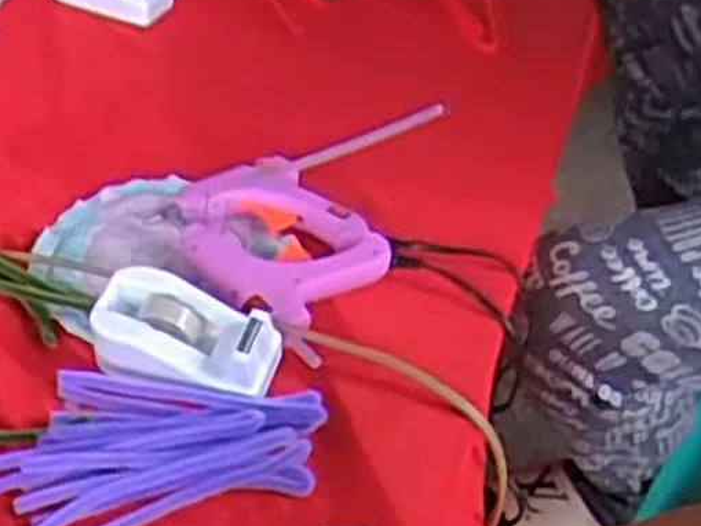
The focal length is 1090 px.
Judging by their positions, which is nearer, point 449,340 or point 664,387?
point 449,340

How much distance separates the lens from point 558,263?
0.765m

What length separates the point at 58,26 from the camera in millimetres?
915

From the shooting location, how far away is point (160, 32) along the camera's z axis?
0.942m

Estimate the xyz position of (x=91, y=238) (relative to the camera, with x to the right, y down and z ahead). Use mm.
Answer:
(-170, -16, 703)

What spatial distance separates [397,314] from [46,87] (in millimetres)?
384

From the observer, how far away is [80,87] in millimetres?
891

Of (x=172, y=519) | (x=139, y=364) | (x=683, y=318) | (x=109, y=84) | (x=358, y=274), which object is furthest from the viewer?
(x=109, y=84)

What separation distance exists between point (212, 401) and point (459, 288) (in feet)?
0.621

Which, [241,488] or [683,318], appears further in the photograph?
[683,318]

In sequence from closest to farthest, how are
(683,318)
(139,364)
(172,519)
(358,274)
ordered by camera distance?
(172,519), (139,364), (358,274), (683,318)

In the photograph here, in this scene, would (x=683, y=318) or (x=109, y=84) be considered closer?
(x=683, y=318)

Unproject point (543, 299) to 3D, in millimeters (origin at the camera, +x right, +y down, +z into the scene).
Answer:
(133, 25, 765)

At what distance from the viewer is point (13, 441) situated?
56.1 centimetres

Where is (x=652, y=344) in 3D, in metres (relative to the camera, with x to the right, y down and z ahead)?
(0.207, 0.056, 0.764)

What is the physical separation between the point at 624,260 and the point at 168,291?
32.4 cm

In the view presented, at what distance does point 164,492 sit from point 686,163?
825mm

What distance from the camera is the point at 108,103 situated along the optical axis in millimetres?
909

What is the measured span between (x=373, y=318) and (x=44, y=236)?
0.722ft

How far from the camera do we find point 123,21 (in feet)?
3.042

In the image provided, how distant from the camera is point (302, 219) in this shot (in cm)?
72.6

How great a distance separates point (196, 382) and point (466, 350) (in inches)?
7.35

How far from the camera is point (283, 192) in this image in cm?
73.1
